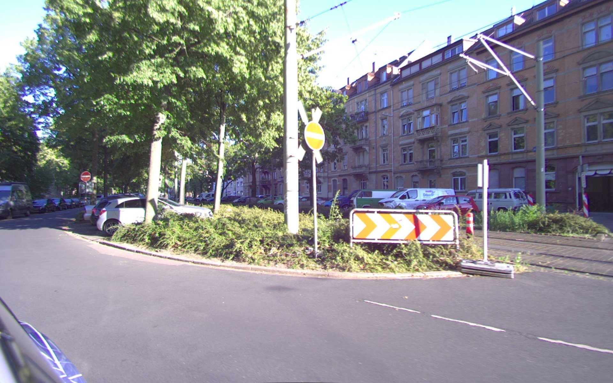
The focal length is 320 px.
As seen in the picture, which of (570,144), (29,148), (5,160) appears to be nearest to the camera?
(570,144)

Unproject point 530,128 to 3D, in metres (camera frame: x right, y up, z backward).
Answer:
(19.75, 5.20, -27.51)

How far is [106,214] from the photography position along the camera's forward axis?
12.1 m

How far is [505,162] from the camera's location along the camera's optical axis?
29.4m

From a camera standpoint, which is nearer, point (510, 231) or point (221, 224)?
point (221, 224)

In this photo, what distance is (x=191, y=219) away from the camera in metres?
9.51

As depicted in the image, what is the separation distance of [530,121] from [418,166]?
38.3 feet

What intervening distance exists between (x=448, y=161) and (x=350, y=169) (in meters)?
17.2

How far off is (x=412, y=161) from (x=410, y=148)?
1.63m

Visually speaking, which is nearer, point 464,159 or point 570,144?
point 570,144

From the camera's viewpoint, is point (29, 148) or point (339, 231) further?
point (29, 148)

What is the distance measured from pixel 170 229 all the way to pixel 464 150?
3292cm

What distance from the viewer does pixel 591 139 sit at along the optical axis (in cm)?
2377

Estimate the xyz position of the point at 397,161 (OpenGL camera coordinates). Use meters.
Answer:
(12.40, 3.57, -41.11)

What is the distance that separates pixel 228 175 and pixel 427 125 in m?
47.0

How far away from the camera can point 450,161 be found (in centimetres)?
3442

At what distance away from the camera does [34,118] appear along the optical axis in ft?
66.7

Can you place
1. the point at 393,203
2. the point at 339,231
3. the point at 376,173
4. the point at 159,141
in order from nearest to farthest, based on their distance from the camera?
the point at 339,231 < the point at 159,141 < the point at 393,203 < the point at 376,173

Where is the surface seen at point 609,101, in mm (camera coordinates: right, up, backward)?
(22093, 6193, -22855)

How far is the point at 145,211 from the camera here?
40.2 feet

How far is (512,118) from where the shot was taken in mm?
28697

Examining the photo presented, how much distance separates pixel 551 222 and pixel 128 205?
1582cm

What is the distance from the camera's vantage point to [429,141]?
1456 inches
